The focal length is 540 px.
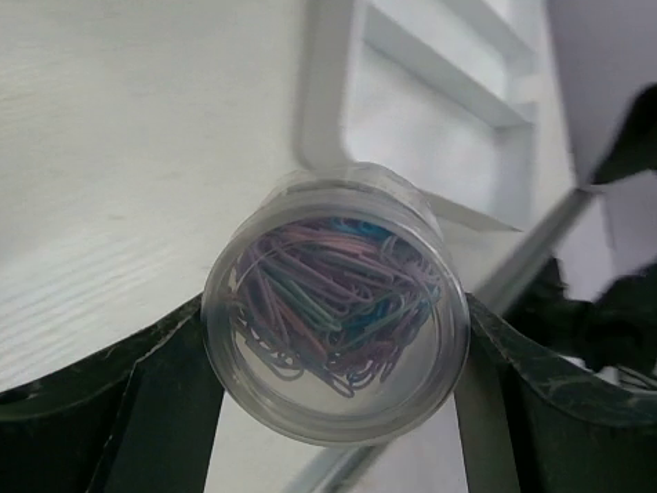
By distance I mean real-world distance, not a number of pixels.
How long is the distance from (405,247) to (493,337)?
25 mm

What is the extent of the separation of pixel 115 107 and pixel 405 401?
0.735 ft

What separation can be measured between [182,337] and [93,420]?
37mm

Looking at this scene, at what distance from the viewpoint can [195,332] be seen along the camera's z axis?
0.391ft

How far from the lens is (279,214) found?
0.363ft

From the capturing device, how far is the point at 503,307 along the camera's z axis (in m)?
0.551

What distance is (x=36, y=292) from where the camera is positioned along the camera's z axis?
0.248 metres

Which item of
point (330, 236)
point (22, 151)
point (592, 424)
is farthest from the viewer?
point (22, 151)

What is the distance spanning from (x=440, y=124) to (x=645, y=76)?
341mm

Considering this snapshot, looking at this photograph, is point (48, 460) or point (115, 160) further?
point (115, 160)

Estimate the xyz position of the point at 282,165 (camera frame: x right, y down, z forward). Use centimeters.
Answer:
(-3.0, -5.3, 35.6)

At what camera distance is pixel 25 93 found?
0.244 m

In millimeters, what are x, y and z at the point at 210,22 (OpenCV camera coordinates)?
(-68, -130, 316)

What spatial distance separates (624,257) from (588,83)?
272mm

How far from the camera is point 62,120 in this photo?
10.07 inches

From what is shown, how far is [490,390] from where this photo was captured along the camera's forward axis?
0.100 metres

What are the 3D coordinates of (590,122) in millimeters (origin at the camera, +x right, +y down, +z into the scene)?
(357, -170, 715)

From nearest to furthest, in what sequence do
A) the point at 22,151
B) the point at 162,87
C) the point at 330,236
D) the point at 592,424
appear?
the point at 592,424 → the point at 330,236 → the point at 22,151 → the point at 162,87

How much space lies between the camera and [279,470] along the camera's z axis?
1.174 feet

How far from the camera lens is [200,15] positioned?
0.311 m

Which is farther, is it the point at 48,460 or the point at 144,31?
the point at 144,31

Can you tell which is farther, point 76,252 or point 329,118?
point 329,118

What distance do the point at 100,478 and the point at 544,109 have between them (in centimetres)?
71.4
